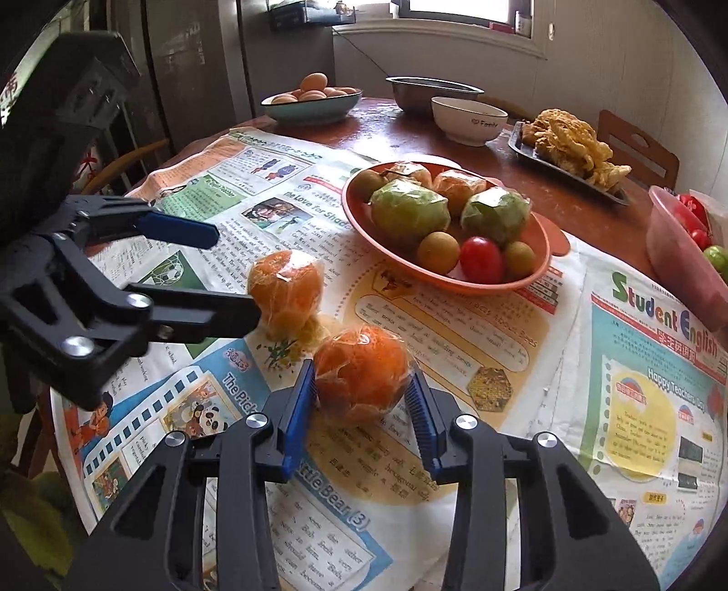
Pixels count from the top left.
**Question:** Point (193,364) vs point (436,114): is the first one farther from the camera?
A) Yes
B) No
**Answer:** B

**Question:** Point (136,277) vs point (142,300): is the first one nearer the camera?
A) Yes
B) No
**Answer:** B

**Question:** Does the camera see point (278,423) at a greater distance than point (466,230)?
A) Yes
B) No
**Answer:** B

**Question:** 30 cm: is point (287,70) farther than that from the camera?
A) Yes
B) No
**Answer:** A

